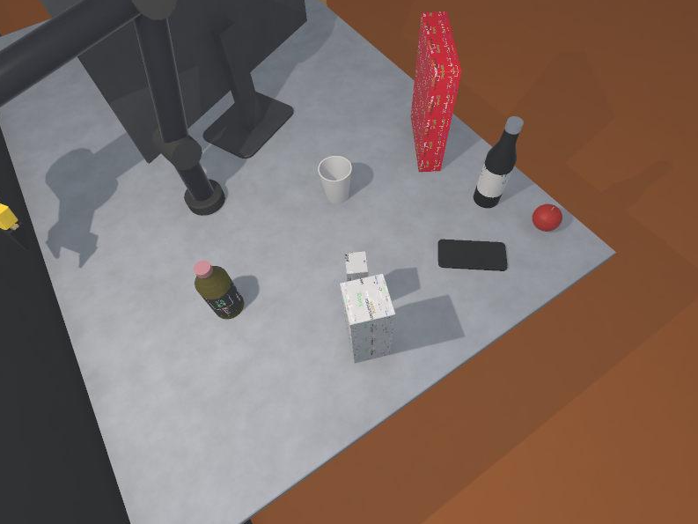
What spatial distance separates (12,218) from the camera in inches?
27.01

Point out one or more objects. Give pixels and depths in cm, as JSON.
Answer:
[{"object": "box", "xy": [368, 317], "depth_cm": 64.0}, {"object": "bottle", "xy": [217, 290], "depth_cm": 77.1}, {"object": "cup", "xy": [335, 173], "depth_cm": 99.4}]

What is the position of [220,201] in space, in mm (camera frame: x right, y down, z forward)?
(-307, -145, 1001)

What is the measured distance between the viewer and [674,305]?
164.4 cm

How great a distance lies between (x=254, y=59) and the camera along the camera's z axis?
1.05 meters

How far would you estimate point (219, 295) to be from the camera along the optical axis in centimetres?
78.2

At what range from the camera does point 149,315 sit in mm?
884

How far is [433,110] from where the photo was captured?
0.88 meters

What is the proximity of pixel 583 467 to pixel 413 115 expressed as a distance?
1249 mm

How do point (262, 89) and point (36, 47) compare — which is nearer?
point (36, 47)

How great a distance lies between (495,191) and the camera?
0.93 m

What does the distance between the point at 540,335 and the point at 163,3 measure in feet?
5.11

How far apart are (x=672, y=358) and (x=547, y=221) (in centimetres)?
108.7

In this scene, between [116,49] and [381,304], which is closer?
[381,304]

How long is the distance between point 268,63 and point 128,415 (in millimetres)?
1038

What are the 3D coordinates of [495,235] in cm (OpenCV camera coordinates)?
(32.9, -5.9, 94.4)

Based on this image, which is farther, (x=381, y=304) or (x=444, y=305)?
(x=444, y=305)

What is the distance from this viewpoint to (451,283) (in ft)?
2.92
